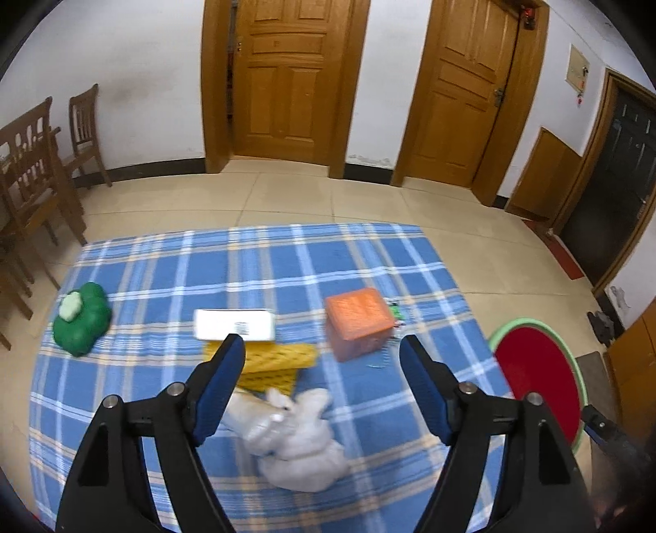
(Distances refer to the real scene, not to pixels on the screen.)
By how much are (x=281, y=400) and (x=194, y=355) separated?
100 millimetres

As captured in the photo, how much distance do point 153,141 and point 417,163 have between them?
2.056 meters

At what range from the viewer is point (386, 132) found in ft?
4.723

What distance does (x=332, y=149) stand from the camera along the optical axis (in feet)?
5.085

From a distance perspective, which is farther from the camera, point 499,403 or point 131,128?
point 131,128

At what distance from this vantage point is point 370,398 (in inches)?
7.77

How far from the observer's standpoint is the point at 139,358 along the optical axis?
0.188m

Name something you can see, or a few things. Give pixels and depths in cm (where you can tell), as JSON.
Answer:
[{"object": "white box", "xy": [236, 324], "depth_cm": 14.1}, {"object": "red bin", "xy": [537, 377]}, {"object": "yellow foam net", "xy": [279, 362]}, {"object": "green toy", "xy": [82, 318]}, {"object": "desk", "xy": [164, 267], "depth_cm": 27.1}, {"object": "orange carton", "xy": [358, 324], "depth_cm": 19.9}]

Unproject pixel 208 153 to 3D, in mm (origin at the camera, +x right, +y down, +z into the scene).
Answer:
(-817, -826, 1498)

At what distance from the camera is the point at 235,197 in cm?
141.2

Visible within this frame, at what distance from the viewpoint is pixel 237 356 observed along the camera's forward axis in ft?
0.317

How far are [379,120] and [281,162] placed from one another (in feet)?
2.662

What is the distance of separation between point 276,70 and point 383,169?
1.063m

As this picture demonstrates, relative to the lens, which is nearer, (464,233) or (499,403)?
(499,403)

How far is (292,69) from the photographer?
1.310 meters

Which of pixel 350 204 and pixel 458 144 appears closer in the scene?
pixel 350 204

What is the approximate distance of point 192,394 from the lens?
6.5 centimetres

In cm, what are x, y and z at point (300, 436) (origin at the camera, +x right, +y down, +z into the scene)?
(-1.6, 10.5, 13.5)
